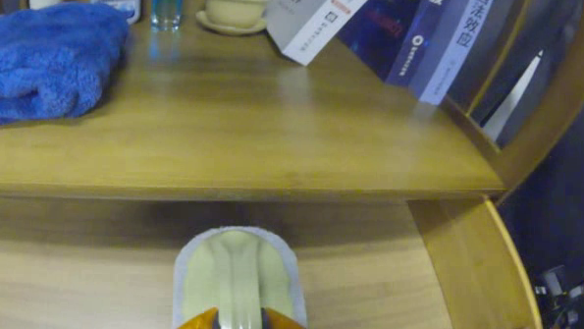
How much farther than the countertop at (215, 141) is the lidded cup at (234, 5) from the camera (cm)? 10.9
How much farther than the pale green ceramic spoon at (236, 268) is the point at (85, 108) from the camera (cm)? 4.1
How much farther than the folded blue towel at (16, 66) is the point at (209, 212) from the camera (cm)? 15.7
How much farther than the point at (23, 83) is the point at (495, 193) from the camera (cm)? 12.3
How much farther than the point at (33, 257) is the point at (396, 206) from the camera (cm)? 16.2
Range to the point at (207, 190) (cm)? 17.5
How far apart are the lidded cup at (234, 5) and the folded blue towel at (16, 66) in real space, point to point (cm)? 24.3
